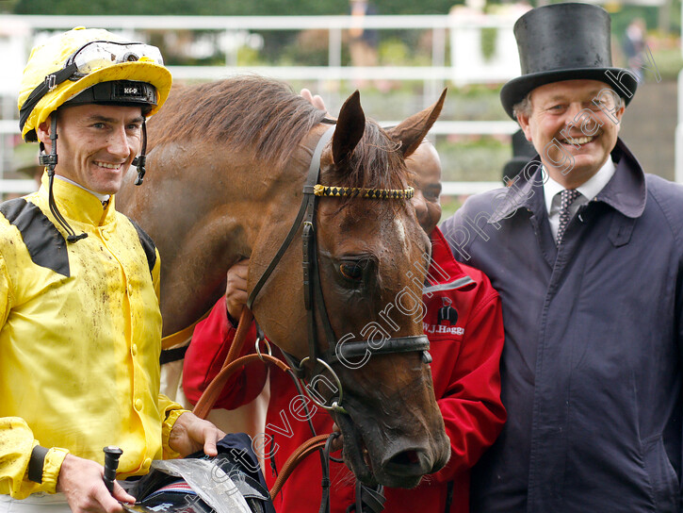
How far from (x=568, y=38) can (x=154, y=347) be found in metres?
2.10

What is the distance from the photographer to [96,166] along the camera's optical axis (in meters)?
3.79

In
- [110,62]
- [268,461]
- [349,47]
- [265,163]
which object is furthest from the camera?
[349,47]

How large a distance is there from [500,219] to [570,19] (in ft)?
2.41

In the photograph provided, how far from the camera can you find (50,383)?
343cm

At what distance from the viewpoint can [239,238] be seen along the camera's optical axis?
15.7 ft

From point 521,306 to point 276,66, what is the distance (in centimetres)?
1844

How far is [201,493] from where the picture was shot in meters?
3.65

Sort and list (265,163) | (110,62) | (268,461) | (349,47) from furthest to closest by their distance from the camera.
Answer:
(349,47)
(268,461)
(265,163)
(110,62)

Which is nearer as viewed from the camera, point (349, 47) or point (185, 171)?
point (185, 171)

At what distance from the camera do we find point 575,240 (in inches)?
207

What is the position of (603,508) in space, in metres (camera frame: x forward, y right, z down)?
(4.78, 0.79, 0.76)

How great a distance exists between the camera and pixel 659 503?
468cm

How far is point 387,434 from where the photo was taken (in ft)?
13.7

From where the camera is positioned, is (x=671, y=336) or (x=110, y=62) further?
(x=671, y=336)

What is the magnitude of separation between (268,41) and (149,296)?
22848mm

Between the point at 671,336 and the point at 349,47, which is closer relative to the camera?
the point at 671,336

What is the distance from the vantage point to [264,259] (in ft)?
14.8

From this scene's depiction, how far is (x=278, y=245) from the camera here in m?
4.47

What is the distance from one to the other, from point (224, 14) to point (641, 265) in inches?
1189

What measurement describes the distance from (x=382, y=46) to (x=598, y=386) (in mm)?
19452

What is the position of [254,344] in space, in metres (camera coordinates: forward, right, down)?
(5.37, -0.29, 0.30)

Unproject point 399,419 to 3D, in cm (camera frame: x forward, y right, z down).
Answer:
(416, 15, 42)
